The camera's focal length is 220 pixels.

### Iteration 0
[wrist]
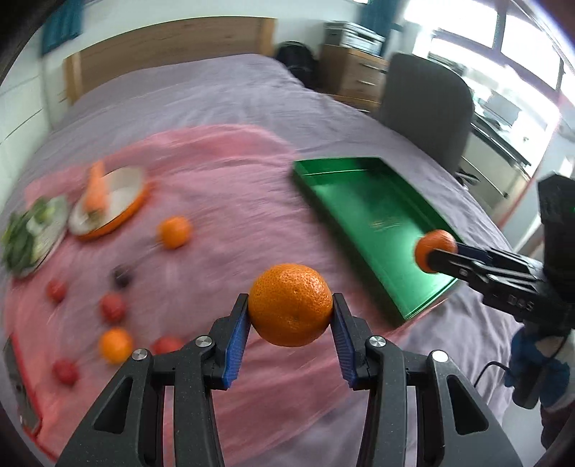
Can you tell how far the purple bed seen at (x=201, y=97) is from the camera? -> 0.672 m
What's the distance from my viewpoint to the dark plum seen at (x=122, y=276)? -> 0.209 m
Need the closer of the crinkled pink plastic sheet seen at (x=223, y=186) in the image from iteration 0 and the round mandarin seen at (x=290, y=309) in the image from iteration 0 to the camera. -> The round mandarin
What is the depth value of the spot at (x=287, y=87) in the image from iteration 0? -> 0.896 m

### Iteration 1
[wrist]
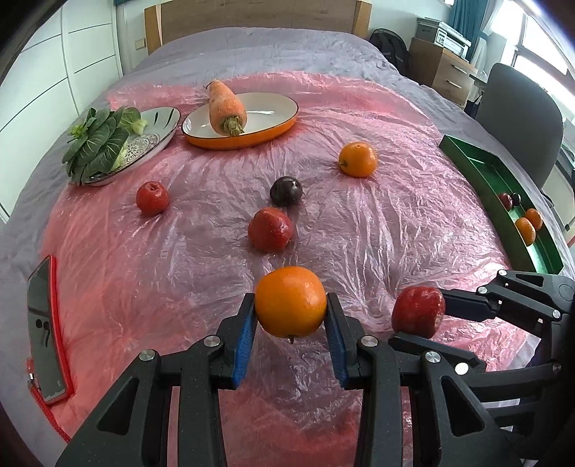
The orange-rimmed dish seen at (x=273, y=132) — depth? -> 0.243 m
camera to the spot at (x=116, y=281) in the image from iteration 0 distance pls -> 0.201 m
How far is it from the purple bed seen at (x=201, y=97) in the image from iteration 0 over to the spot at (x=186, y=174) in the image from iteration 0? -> 0.573 m
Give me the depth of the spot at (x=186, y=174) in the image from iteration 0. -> 0.345 m
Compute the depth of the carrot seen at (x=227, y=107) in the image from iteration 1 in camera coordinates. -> 0.226 m
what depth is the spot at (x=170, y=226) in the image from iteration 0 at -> 0.242 m
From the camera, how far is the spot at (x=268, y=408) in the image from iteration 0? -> 0.156 m
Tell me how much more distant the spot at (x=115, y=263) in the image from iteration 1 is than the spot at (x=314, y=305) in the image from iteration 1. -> 0.045 m
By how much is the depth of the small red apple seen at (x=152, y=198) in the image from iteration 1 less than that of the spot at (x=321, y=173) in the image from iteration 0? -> 0.233 m
